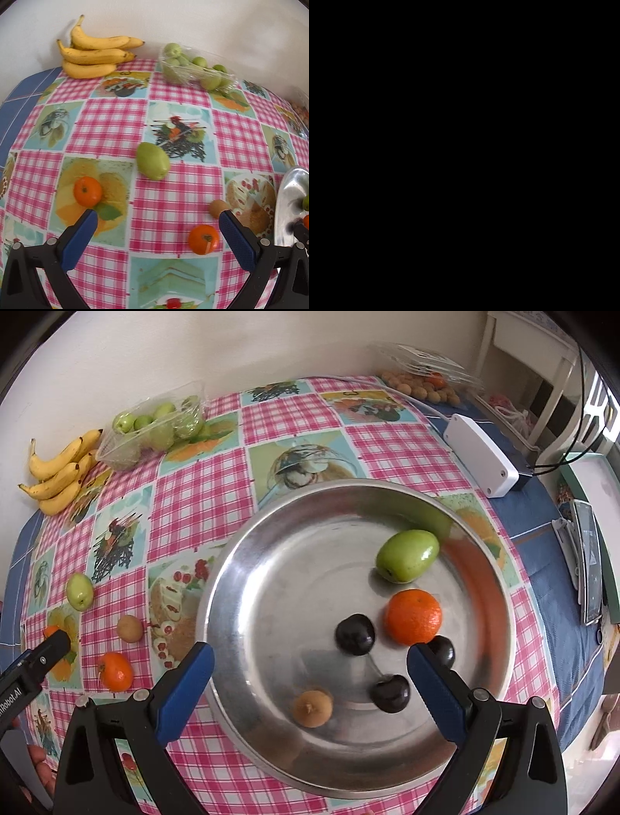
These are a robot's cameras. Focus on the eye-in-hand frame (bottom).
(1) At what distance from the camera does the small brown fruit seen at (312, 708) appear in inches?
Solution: ~5.3 inches
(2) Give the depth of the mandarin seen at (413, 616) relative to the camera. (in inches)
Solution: ~5.5 inches
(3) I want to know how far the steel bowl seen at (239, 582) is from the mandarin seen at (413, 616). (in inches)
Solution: ~4.8 inches
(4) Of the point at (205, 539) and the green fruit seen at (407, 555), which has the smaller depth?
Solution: the green fruit seen at (407, 555)
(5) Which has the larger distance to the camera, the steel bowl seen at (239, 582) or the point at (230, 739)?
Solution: the steel bowl seen at (239, 582)
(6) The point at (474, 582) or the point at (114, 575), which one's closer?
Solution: the point at (474, 582)
